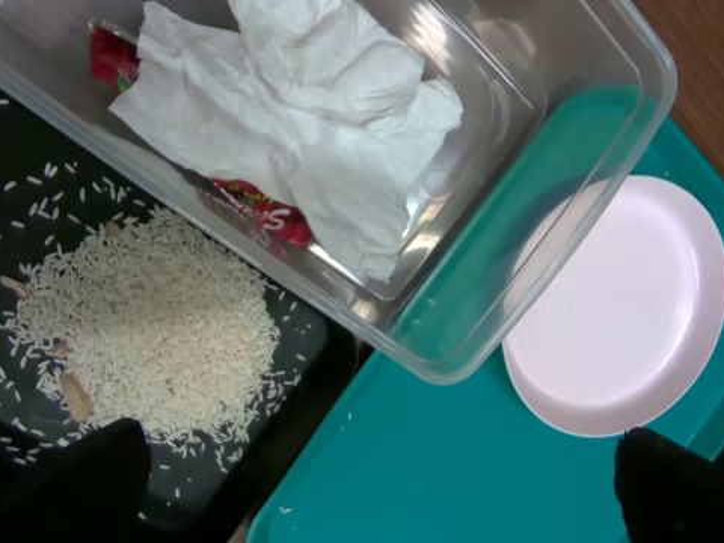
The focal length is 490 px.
At what distance from the camera does the pink plate at (622, 308) appear?
13.8 inches
At what distance from the camera does the red snack wrapper at (260, 207) appear?
10.0 inches
At what distance from the camera does the point at (311, 201) appear?
9.9 inches
At what distance from the camera does the point at (507, 463) appear?
14.1 inches
At what distance from the camera does the teal serving tray at (506, 468) appear?
14.1 inches
At what distance from the camera does the point at (383, 435) appear?
13.0 inches
depth check: the point at (261, 53) vs the point at (36, 474), which is farther
The point at (261, 53)
If I'm looking through this camera, how far away is the point at (58, 263)?
10.4 inches
